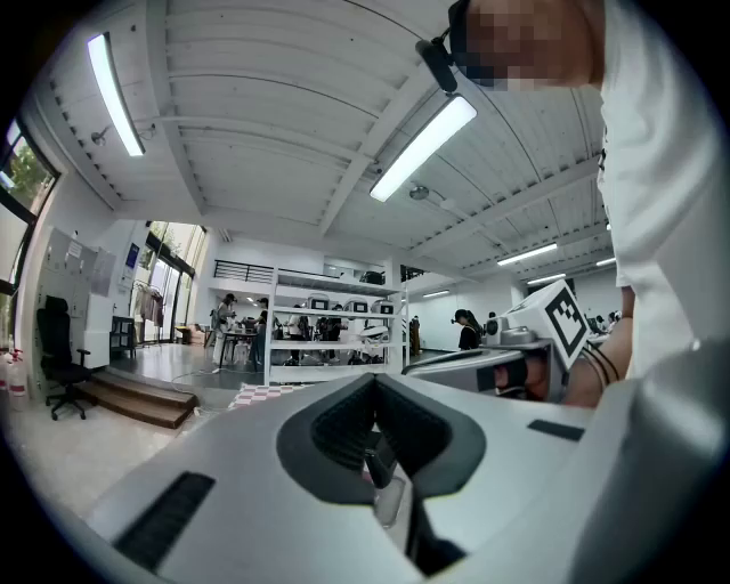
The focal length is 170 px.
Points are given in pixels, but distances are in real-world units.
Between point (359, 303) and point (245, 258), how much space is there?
23.898ft

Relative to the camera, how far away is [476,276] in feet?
15.676

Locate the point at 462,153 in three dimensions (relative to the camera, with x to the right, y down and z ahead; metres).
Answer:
(0.974, -1.423, 1.349)

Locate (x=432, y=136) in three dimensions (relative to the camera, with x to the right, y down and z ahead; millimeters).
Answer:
(467, -1112, 936)

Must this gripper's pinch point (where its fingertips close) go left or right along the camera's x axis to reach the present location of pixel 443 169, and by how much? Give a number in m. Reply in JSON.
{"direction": "right", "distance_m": 0.835}

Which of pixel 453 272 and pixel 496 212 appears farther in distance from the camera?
pixel 453 272

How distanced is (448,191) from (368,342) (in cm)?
227.8

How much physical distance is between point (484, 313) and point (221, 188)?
657.9cm

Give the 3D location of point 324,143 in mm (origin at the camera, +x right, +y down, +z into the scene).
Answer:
(-399, -1401, 1298)

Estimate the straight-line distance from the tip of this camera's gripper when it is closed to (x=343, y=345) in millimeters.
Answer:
2181

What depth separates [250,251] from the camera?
23.243 ft

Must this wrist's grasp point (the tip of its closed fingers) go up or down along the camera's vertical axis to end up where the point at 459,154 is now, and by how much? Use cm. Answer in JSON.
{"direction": "up", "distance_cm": 146.8}

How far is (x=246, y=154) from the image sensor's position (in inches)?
51.08

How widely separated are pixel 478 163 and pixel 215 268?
9.444 meters

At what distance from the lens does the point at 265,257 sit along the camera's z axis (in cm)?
738.8

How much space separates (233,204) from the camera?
2028 mm

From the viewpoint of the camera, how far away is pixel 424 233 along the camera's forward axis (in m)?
2.945

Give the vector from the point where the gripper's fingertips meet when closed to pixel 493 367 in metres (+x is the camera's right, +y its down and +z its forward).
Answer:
(0.101, 0.012, 0.013)

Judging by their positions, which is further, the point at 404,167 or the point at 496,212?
the point at 496,212

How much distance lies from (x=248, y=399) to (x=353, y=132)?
2.249 metres

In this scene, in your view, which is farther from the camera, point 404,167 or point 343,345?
point 343,345

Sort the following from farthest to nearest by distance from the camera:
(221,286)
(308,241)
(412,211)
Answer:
(221,286) → (308,241) → (412,211)

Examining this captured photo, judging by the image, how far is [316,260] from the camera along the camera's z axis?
815.0 cm

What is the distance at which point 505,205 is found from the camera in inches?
73.67

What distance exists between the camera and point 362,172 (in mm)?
1487

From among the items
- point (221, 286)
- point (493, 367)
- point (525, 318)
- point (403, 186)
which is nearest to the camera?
point (493, 367)

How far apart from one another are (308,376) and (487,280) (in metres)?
5.424
